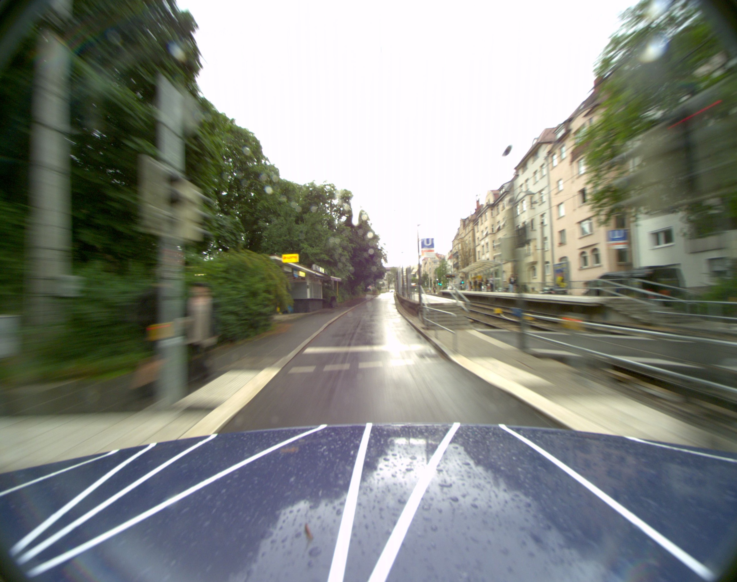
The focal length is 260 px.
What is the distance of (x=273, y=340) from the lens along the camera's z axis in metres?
8.74

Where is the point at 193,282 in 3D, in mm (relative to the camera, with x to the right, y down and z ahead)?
(-4744, -304, 6973)

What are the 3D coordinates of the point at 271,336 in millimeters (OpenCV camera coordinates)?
(-3589, 1564, 9429)

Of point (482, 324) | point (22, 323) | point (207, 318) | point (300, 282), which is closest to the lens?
point (207, 318)

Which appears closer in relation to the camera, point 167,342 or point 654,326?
point 167,342

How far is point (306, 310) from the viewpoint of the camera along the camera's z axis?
18926mm

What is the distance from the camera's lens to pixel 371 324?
13.6m

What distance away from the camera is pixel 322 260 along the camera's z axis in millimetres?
21457

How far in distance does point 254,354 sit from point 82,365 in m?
3.08

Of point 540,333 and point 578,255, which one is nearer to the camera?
point 540,333

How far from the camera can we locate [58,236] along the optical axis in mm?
6198

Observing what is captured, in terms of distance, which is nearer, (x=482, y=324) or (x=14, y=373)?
(x=14, y=373)

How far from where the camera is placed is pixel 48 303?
601 centimetres

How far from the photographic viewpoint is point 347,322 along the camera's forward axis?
545 inches

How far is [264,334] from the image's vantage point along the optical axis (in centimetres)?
960

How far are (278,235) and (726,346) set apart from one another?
25.3 metres

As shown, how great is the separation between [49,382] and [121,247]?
564 centimetres

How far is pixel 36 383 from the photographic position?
4.19 m

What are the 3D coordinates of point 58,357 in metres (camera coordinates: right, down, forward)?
(-5.69, 1.15, 4.72)

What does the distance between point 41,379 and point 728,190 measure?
2135 cm

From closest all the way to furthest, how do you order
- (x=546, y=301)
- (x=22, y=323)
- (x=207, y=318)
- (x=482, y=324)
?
(x=207, y=318), (x=22, y=323), (x=482, y=324), (x=546, y=301)

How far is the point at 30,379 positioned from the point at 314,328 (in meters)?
7.74

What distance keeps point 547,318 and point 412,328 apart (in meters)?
8.80
